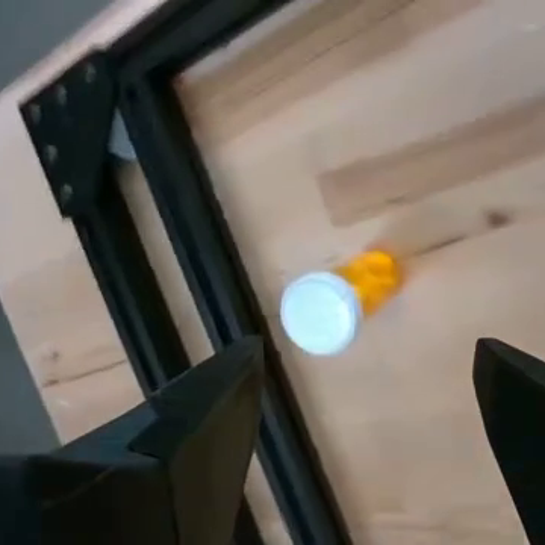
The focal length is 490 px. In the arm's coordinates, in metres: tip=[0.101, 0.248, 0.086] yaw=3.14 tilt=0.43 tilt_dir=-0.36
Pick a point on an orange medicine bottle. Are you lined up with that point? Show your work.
Orange medicine bottle: pixel (367, 279)
Spot straight below the gripper: (452, 281)
Gap right in the image ≈ -0.028 m
Gap up in the image ≈ 0.003 m
Image right, in the arm's axes = (cos(yaw), sin(yaw)) = (cos(3.14), sin(3.14)) = (-1.000, 0.002)
Image up, in the arm's axes = (-sin(yaw), cos(yaw)) = (-0.002, -1.000)
Move = gap right × image right + gap up × image up = -0.028 × (-1.000, 0.002) + 0.003 × (-0.002, -1.000) = (0.028, -0.003) m
New position = tip + move = (0.101, 0.248) + (0.028, -0.003) = (0.129, 0.245) m
Distance to move = √(0.028² + (-0.003)²) = 0.028 m
Lined up (within 0.02 m)? 0.028 ≥ 0.02, so no
